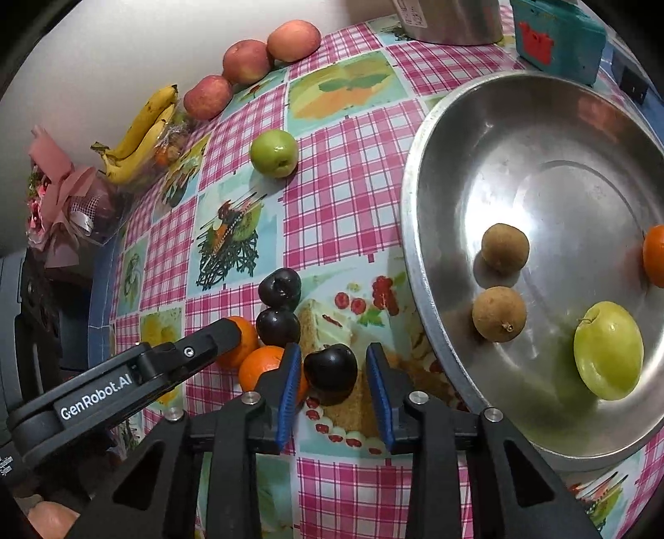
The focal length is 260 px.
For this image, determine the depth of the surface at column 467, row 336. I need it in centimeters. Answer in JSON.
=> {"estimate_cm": 10.1}
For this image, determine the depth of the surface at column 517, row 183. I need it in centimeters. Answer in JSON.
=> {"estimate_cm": 11.3}
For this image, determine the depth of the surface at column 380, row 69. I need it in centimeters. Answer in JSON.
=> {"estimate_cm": 17.7}
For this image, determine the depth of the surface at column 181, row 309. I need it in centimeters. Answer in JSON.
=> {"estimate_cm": 22.2}
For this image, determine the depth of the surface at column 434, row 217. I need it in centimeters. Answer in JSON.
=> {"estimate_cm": 11.4}
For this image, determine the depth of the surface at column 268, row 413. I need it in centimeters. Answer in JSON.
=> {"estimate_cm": 7.4}
